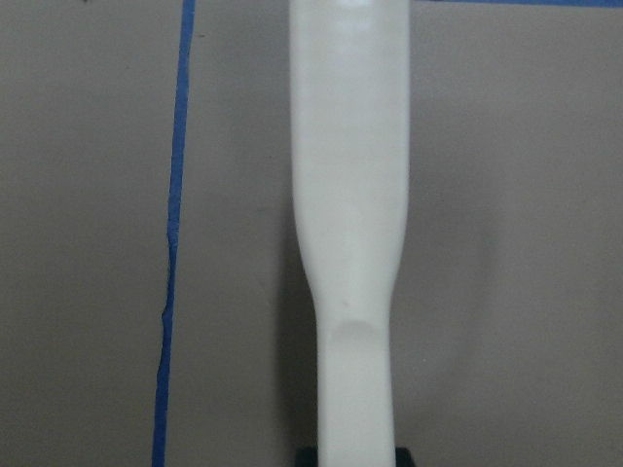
Depth to the point at (84, 430), please.

360 millimeters

Depth to the point at (470, 412), please.

345 millimeters

Along the viewing direction, how far away is the point at (69, 81)?

362 millimeters

depth of the point at (583, 103)

340 millimeters

Need the closer of the point at (346, 244) and the point at (232, 82) to the camera.

the point at (346, 244)

So how far away from us is the point at (211, 262) in this picture?

356 millimeters

what's the real distance the point at (211, 262) to the point at (84, 430)

170 millimeters

